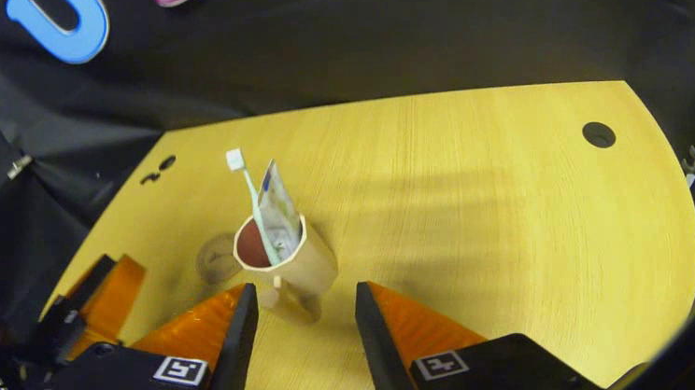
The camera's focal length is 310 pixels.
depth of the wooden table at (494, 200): 0.322 m.
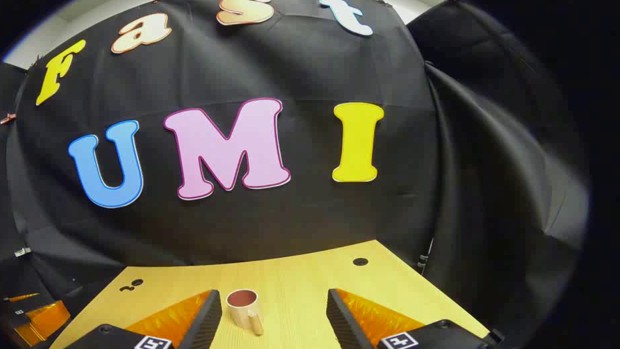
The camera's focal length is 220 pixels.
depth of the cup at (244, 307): 0.347 m.
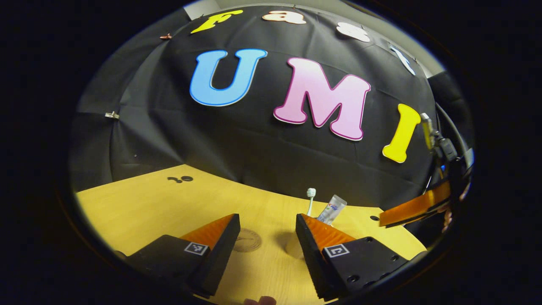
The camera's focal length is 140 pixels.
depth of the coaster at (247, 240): 0.260 m.
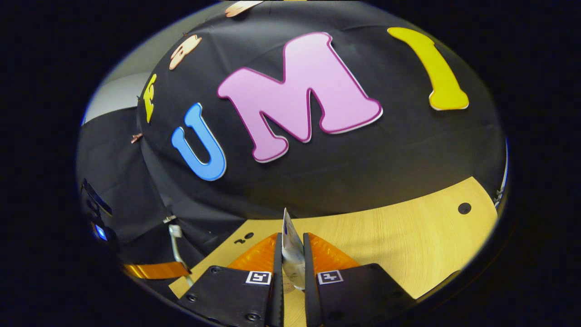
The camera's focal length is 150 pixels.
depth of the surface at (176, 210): 0.738 m.
